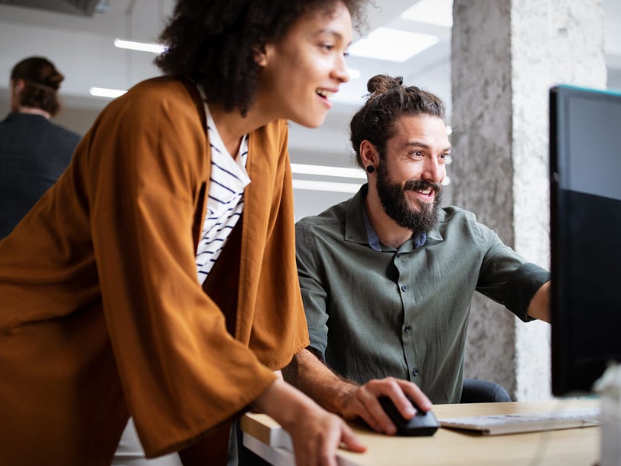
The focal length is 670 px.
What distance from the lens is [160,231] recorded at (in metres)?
0.88

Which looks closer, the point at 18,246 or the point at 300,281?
the point at 18,246

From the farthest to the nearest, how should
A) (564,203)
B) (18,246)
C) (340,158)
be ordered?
1. (340,158)
2. (18,246)
3. (564,203)

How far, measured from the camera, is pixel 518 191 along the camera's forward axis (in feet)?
8.47

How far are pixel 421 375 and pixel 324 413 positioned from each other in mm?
796

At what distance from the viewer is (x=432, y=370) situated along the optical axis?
1.53m

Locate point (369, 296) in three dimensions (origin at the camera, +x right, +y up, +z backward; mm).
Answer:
(133, -145, -1534)

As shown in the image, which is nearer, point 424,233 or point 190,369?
point 190,369

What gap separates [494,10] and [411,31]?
15.1 ft

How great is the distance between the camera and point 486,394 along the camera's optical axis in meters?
1.54

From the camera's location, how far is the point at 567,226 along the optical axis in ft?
2.20

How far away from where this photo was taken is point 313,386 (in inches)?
45.0

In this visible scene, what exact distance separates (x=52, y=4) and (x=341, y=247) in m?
3.45

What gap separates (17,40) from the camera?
24.8 feet

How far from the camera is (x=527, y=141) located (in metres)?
2.62

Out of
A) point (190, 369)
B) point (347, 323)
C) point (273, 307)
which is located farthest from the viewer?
point (347, 323)

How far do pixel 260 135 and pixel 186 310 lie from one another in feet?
1.49

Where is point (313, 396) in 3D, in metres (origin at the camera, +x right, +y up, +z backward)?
(0.01, -0.27, -1.12)

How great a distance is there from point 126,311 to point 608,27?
7.34 metres

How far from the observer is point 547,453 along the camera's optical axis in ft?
2.53

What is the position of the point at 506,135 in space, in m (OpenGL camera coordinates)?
(0.76, 0.38, -2.62)

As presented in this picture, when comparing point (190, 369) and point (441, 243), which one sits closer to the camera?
point (190, 369)

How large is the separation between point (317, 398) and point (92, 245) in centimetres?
44
